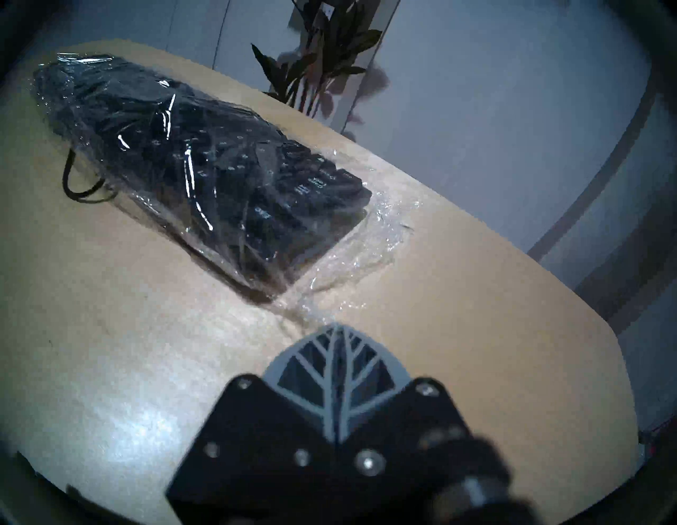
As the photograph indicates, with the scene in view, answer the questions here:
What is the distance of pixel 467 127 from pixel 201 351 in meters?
1.647

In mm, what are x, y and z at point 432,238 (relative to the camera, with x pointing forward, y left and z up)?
(223, -86, 19)

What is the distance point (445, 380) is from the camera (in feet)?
0.395

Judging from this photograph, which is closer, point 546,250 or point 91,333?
point 91,333

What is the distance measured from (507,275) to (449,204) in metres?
0.117

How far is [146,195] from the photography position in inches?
4.70

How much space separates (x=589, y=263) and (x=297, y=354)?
1943mm

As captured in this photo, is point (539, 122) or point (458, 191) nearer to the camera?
point (539, 122)

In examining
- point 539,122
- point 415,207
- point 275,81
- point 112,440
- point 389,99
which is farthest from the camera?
point 389,99

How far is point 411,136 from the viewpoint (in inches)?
58.63

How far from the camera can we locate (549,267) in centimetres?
141.3

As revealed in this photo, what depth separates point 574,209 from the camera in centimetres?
121.5

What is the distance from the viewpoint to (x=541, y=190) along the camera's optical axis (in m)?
1.131

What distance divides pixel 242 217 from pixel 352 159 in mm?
209

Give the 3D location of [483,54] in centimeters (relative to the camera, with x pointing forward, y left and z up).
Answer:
(112.0, -77.3, 107.2)

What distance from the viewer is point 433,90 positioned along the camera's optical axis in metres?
1.325

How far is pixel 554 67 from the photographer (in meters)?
0.862

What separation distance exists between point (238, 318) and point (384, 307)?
0.077 meters

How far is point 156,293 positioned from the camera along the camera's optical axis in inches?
3.85

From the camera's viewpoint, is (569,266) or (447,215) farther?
(569,266)

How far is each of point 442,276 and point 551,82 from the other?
4.613 feet

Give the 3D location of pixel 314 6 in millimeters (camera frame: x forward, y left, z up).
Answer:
(1036, 100, 1222)

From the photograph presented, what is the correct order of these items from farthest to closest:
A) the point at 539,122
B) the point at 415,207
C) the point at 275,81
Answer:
the point at 275,81 > the point at 539,122 > the point at 415,207
